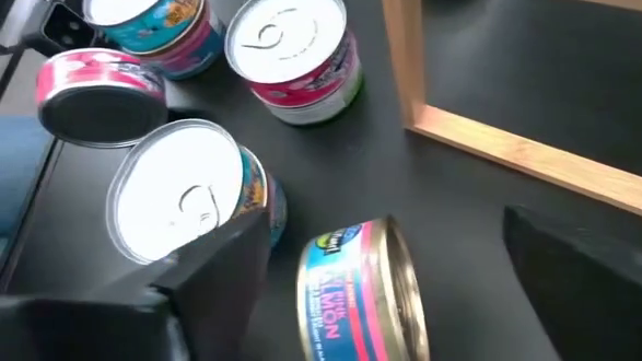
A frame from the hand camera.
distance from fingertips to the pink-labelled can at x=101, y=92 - 243 mm
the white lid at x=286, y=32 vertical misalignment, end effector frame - up: 55 mm
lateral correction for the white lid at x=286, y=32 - left: 53 mm
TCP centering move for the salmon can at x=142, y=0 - left: 169 mm and up: 78 mm
